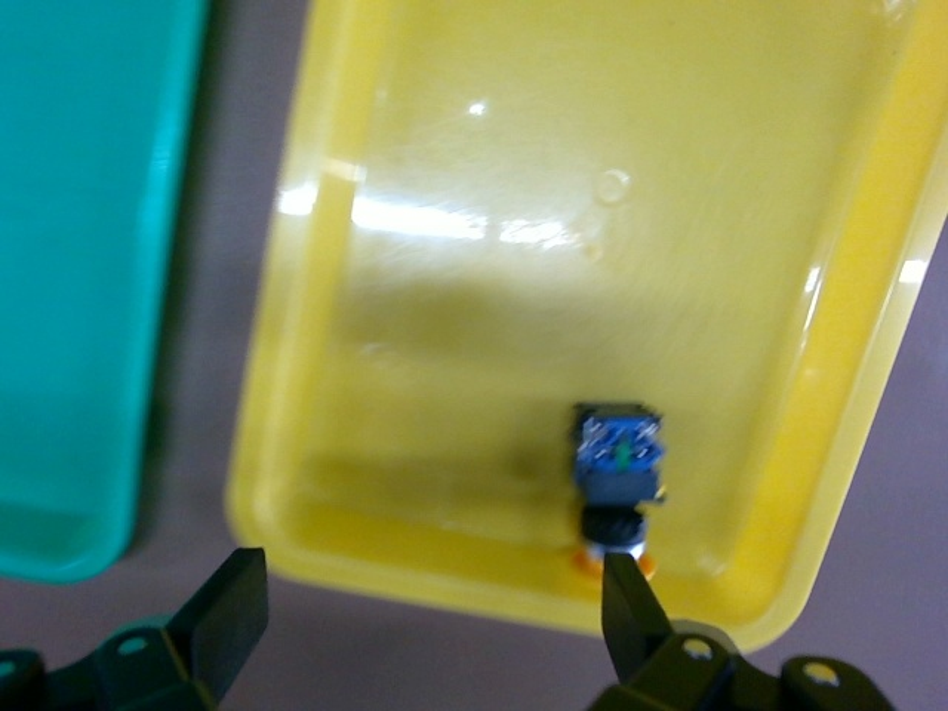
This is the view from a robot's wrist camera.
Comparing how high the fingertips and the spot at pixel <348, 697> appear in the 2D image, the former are higher.
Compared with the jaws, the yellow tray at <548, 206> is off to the right.
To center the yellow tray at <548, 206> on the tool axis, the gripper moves 4 cm to the right and 12 cm up.
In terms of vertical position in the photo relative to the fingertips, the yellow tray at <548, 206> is further up.
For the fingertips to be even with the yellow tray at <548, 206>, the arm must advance 10 cm.
